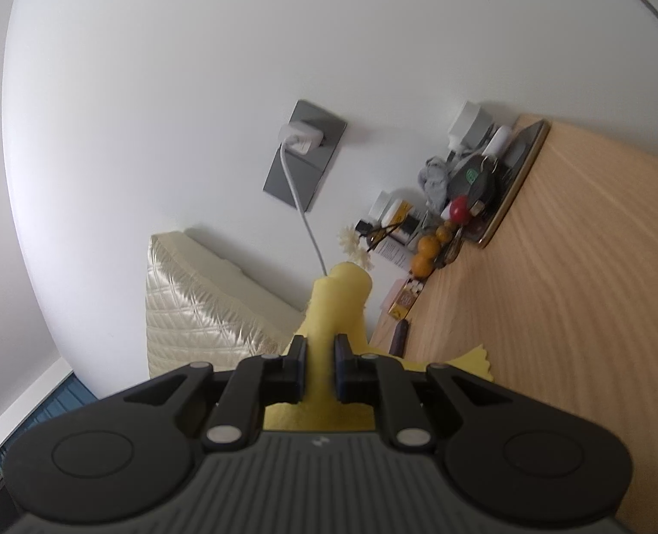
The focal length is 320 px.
Question: The spot at 99,132 — depth, in cm? No need to be exact. Digits only.
Answer: 58

Question: Find the depth of the spot at 412,207. Report lengths in cm. No need to be exact. Digits only.
Answer: 42

Question: Okay, the spot at 223,381 versus the spot at 506,36: which one's closer to the camera?
Answer: spot at 223,381

Question: How far from the camera would you say the spot at 410,53 is, in cm? No need to be exact. Digits only.
Answer: 34

Question: distance from camera to the spot at 496,193, in cm? No need to be exact. Digits only.
Answer: 25

